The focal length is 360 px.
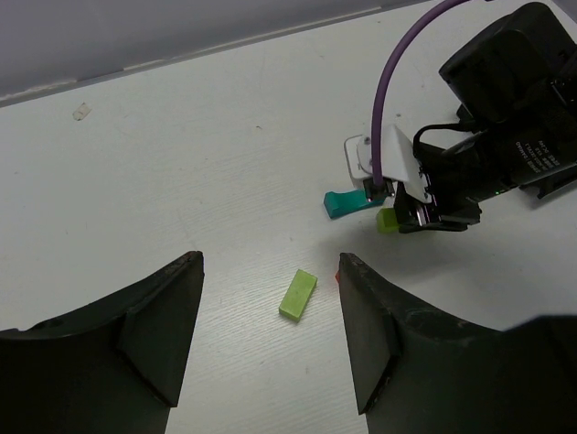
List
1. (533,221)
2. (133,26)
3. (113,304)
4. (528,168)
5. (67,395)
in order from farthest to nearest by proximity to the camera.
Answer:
(133,26) > (533,221) > (528,168) > (113,304) > (67,395)

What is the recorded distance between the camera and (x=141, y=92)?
54.3 centimetres

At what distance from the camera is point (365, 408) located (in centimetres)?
9.8

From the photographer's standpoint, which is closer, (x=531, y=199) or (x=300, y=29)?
(x=531, y=199)

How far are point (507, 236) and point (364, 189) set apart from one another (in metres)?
0.265

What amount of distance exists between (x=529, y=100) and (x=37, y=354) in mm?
302

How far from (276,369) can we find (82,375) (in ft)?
1.127

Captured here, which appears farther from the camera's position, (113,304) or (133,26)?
(133,26)

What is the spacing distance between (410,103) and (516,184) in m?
0.286

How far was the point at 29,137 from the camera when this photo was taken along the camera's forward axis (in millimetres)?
502

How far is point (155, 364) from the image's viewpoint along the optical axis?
97mm

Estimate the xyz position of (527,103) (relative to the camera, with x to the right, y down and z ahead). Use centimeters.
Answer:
(16.7, -8.0, 25.2)

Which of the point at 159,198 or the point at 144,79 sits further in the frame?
the point at 144,79

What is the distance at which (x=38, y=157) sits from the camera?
0.488 meters

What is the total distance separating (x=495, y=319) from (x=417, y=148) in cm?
22.6

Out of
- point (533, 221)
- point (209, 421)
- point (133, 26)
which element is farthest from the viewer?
point (133, 26)

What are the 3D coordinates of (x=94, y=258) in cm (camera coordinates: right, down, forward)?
(-23.5, 5.0, 42.7)

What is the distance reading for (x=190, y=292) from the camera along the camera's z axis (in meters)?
0.131

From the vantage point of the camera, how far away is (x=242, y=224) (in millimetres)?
451

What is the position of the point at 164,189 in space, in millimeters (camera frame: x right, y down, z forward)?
(-164, -37, 471)

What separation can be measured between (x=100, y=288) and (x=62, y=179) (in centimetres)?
16.9

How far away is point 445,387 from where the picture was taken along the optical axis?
5.5cm

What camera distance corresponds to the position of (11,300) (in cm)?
40.2
